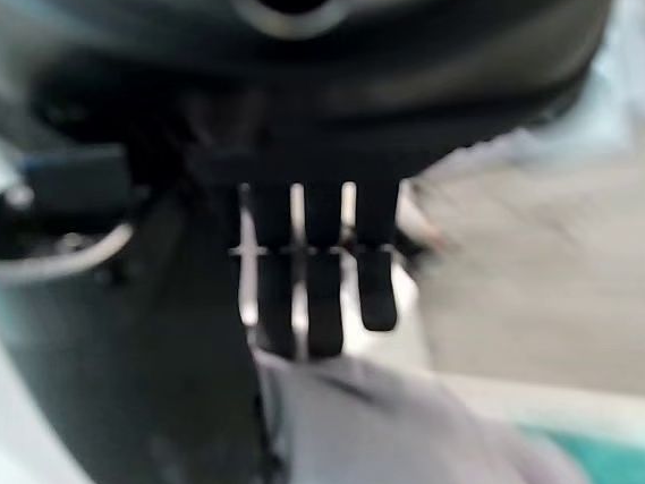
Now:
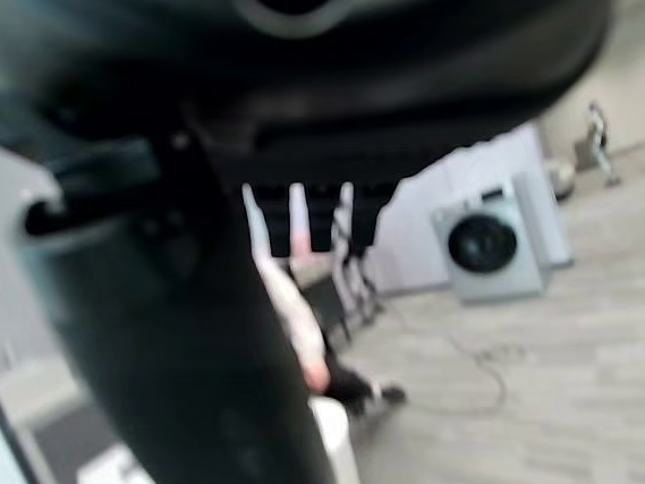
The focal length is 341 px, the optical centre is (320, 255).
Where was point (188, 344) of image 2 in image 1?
on the gripper
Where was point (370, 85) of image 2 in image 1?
on the gripper
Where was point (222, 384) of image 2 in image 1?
on the gripper
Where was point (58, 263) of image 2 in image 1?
on the gripper
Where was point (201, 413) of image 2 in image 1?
on the gripper
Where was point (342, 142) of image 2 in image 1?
on the gripper
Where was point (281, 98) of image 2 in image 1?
on the gripper
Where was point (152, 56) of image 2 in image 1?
on the gripper
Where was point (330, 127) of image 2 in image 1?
on the gripper
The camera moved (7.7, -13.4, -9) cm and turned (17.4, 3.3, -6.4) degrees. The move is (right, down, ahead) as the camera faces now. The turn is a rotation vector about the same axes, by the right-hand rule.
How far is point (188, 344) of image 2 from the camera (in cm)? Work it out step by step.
Same point in image 1: it moves with the camera, so can't triangulate
Depth by eye ≈ 5.6 cm
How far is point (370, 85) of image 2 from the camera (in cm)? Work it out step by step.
Same point in image 1: it moves with the camera, so can't triangulate
Depth by eye ≈ 4.6 cm
